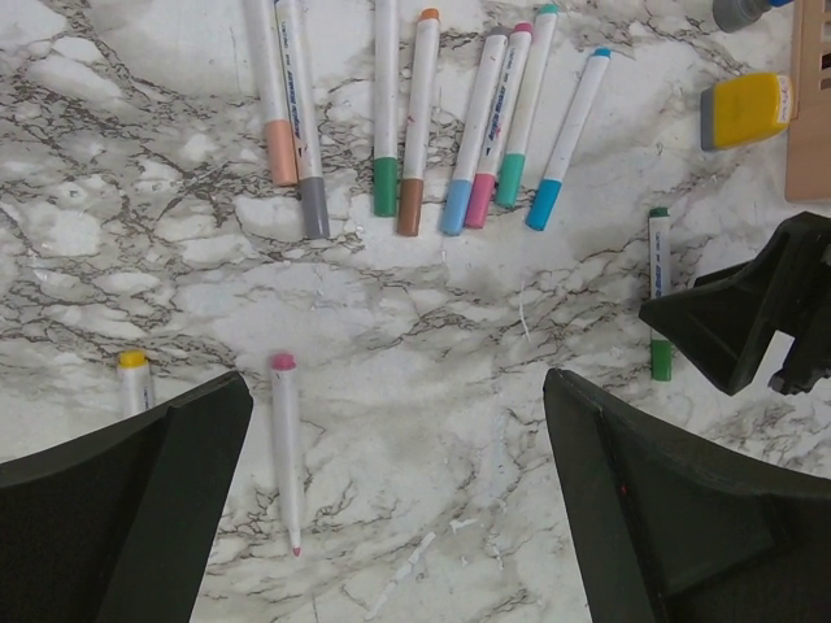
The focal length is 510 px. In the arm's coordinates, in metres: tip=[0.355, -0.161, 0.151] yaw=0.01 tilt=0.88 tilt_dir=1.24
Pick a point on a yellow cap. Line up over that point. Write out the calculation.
Yellow cap: at (131, 357)
Going straight down, the gripper lands at: (310, 338)
Offset right in the image ≈ -0.085 m
Offset up in the image ≈ -0.004 m
Image right, in the arm's axes = (cos(yaw), sin(yaw)) = (cos(0.01), sin(0.01)) = (1.000, 0.010)
Image up, in the arm's axes = (-sin(yaw), cos(yaw)) = (-0.010, 1.000)
Move = offset right × image right + offset up × image up = -0.085 × (1.000, 0.010) + (-0.004) × (-0.010, 1.000) = (-0.085, -0.005) m
Goal = tip + move = (0.355, -0.161) + (-0.085, -0.005) = (0.270, -0.166) m
Length of the move = √((-0.085)² + (-0.005)²) = 0.085 m
Lined up before the move (within 0.02 m)? 0.085 ≥ 0.02, so no
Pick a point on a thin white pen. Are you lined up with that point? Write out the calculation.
Thin white pen: at (283, 369)
Going straight down, the gripper lands at: (310, 338)
Offset right in the image ≈ -0.015 m
Offset up in the image ≈ -0.014 m
Image right, in the arm's axes = (cos(yaw), sin(yaw)) = (cos(0.01), sin(0.01)) = (1.000, 0.010)
Image up, in the arm's axes = (-sin(yaw), cos(yaw)) = (-0.010, 1.000)
Move = offset right × image right + offset up × image up = -0.015 × (1.000, 0.010) + (-0.014) × (-0.010, 1.000) = (-0.015, -0.014) m
Goal = tip + move = (0.355, -0.161) + (-0.015, -0.014) = (0.340, -0.175) m
Length of the move = √((-0.015)² + (-0.014)²) = 0.021 m
Lined up (within 0.02 m)? 0.021 ≥ 0.02, so no
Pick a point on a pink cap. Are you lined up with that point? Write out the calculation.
Pink cap: at (483, 182)
Going straight down, the gripper lands at: (310, 338)
Offset right in the image ≈ 0.098 m
Offset up in the image ≈ 0.088 m
Image right, in the arm's axes = (cos(yaw), sin(yaw)) = (cos(0.01), sin(0.01)) = (1.000, 0.010)
Image up, in the arm's axes = (-sin(yaw), cos(yaw)) = (-0.010, 1.000)
Move = offset right × image right + offset up × image up = 0.098 × (1.000, 0.010) + 0.088 × (-0.010, 1.000) = (0.097, 0.089) m
Goal = tip + move = (0.355, -0.161) + (0.097, 0.089) = (0.452, -0.072) m
Length of the move = √(0.097² + 0.089²) = 0.132 m
Lined up (within 0.02 m)? 0.132 ≥ 0.02, so no
